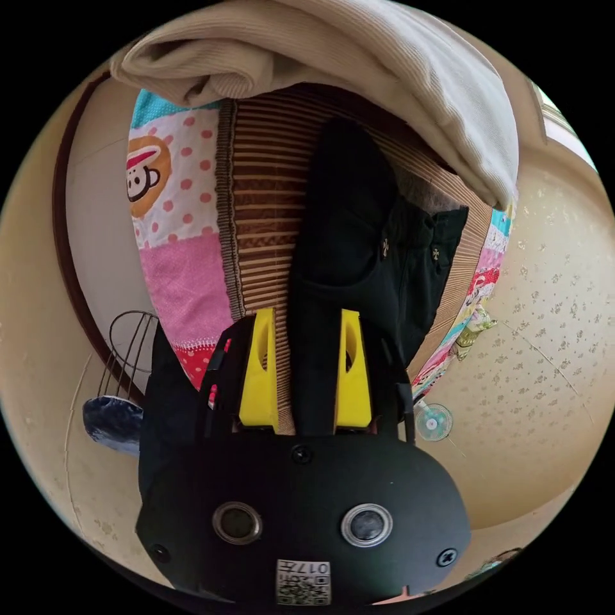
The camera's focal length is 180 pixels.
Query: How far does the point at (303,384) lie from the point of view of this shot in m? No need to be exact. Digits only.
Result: 0.24
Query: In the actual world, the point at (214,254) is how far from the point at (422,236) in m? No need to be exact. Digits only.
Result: 0.26
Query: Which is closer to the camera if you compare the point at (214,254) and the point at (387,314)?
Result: point at (214,254)
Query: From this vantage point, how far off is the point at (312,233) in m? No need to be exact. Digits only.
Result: 0.14
